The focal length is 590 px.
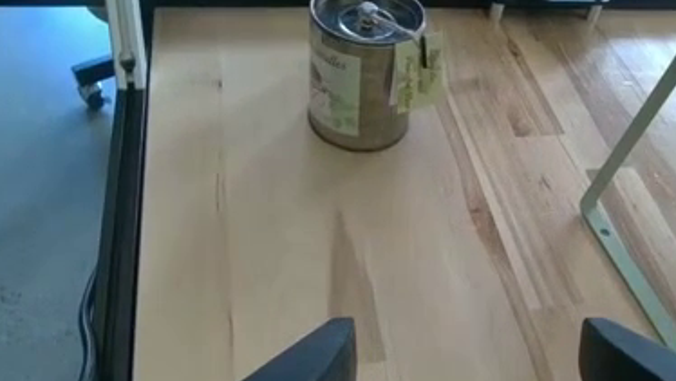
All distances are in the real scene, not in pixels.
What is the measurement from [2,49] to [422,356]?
1.833 m

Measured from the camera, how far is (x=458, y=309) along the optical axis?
1.150 ft

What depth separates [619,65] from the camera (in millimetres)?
531

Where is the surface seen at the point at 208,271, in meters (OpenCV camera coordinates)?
(-0.076, 0.050, 0.364)

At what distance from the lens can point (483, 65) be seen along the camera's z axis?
51.6cm

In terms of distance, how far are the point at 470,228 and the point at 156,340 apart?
0.207 meters

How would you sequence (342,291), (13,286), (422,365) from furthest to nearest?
(13,286) → (342,291) → (422,365)

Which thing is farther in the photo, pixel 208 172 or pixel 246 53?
pixel 246 53

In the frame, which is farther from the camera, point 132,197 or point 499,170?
point 499,170

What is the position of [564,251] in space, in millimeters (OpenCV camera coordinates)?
(155, 42, 382)

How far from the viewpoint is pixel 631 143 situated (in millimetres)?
359

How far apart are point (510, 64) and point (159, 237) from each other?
13.05 inches

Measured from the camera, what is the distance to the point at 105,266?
36.4 centimetres

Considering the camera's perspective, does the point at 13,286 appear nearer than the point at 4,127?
Yes

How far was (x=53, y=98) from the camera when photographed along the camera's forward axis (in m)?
1.683

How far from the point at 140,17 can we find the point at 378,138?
20.7 centimetres

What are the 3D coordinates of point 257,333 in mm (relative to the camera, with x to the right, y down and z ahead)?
(-45, 81, 337)

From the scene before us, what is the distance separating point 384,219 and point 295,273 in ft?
0.237

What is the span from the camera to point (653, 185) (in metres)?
0.428

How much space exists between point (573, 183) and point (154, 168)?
0.300 meters

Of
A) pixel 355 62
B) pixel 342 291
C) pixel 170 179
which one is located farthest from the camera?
pixel 170 179

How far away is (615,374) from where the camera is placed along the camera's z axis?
83 millimetres

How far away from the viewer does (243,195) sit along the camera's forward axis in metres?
0.405
